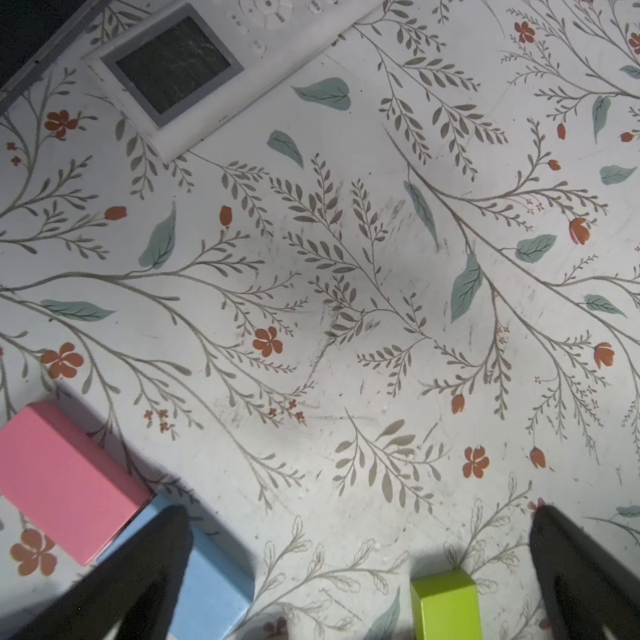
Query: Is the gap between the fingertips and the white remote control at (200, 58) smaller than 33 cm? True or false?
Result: true
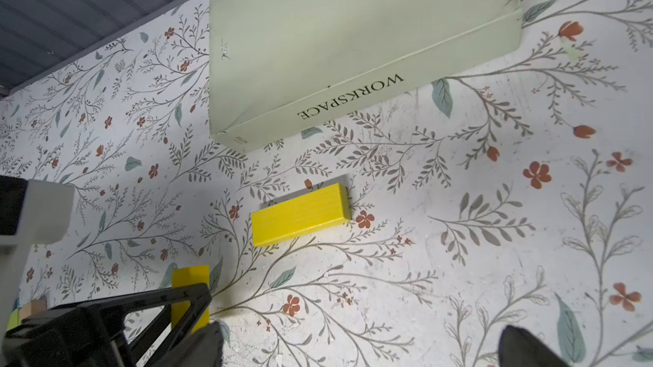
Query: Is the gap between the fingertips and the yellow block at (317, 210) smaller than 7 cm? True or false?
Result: false
